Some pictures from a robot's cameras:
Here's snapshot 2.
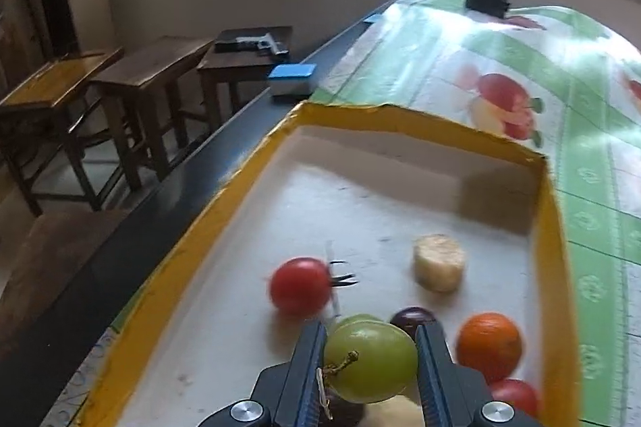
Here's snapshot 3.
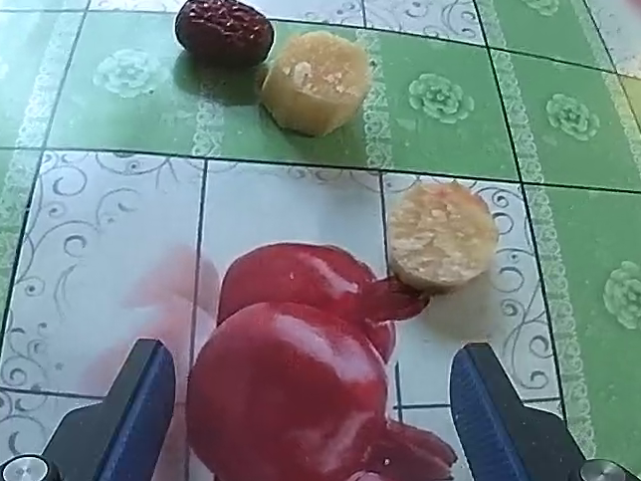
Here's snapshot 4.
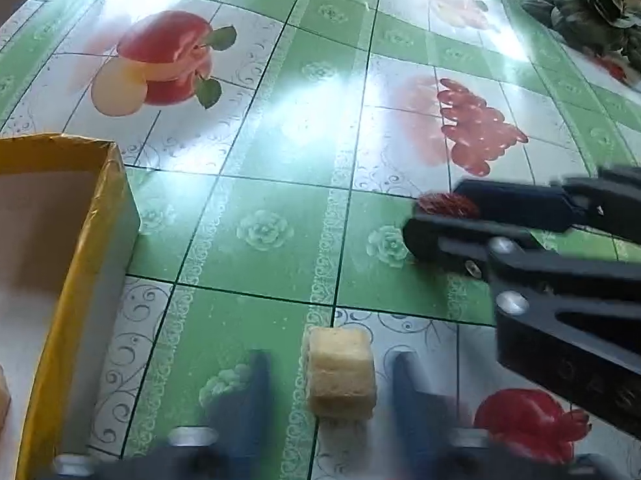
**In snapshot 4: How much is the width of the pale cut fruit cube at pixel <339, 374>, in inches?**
About 0.8 inches across.

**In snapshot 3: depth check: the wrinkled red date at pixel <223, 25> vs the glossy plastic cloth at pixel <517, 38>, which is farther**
Probably the glossy plastic cloth.

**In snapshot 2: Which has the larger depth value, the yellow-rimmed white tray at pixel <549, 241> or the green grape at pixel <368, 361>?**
The yellow-rimmed white tray is further away.

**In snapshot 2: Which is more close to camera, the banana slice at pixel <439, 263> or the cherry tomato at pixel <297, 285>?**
The cherry tomato, I think.

